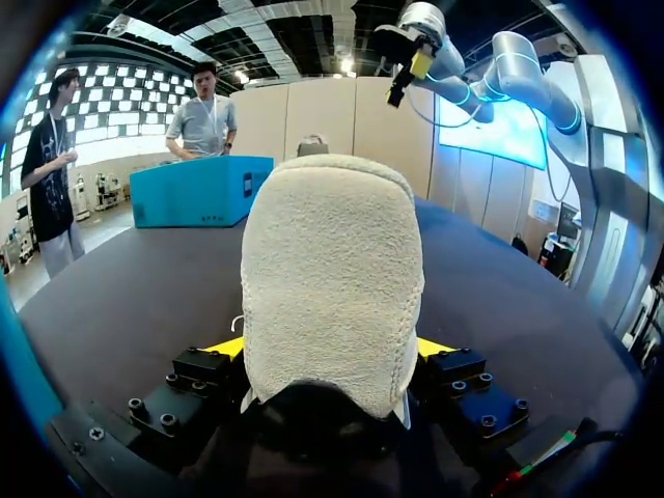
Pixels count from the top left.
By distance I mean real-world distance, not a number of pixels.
Quick check: how far is the spot at pixel x=237, y=102 from the spot at pixel x=168, y=328? Reply in plain English. -> Close to 9.7 feet.
Next, the distance between the spot at pixel x=319, y=120 and the spot at pixel x=297, y=277. Reply in plain English. -> About 8.0 feet.
Now determine: the spot at pixel x=171, y=304 or the spot at pixel x=319, y=120, which is farther from the camera? Reply in plain English. -> The spot at pixel x=319, y=120 is more distant.
the spot at pixel x=433, y=138 further from lens than the spot at pixel x=297, y=277 -> yes
Estimate the distance from the camera to the spot at pixel x=239, y=99. Reply in plain English. -> It's 6.8 feet away.
I need the actual distance from the spot at pixel x=171, y=304 to the spot at pixel x=239, y=99, not the on-screen one. Reply in plain English. -> My estimate is 9.6 feet.
How far does the spot at pixel x=168, y=328 lie from the point of view of this shot? Reply in plain English. -> 0.5 feet, roughly.
What's the distance from my viewpoint to the spot at pixel x=237, y=102? Reply in plain English. -> It's roughly 6.8 feet from the lens.
